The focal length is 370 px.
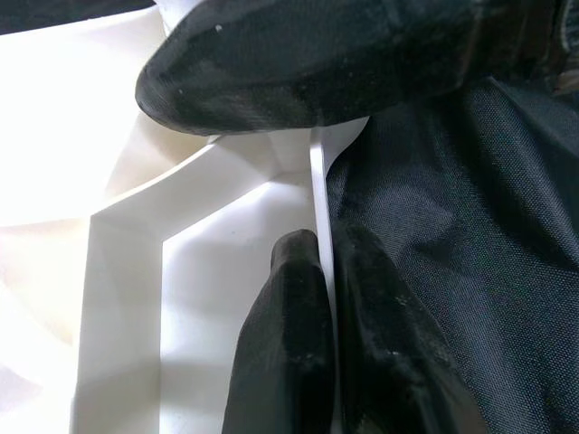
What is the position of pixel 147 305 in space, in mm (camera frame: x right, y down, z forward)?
(-55, 33, 136)

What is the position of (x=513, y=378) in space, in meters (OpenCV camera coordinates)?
(0.064, 0.048, 0.107)

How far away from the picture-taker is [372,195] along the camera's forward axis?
0.123 meters

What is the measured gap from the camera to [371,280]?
0.217 ft

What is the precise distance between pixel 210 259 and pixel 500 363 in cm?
10.7

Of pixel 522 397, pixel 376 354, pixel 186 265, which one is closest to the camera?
pixel 376 354

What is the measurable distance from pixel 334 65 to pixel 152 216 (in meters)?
0.099

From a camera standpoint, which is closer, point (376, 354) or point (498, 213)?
point (376, 354)

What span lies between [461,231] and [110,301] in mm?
117

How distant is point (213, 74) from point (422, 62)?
0.126 ft

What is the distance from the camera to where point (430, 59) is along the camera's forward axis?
63 millimetres

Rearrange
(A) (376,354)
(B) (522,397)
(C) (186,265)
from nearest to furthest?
(A) (376,354) → (B) (522,397) → (C) (186,265)

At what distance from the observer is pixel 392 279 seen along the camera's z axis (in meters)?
0.068

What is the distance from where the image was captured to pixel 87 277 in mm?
111

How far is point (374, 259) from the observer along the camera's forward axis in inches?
2.83

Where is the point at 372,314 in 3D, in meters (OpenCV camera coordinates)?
(0.013, 0.016, 0.060)

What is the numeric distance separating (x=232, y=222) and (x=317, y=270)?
0.280 feet

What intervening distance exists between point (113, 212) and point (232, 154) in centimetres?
4.5

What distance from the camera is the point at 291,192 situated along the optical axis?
15.0cm

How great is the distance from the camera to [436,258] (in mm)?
120

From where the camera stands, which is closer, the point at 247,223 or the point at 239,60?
the point at 239,60

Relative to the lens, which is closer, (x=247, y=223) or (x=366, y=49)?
(x=366, y=49)

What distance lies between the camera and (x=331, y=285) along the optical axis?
0.237 ft
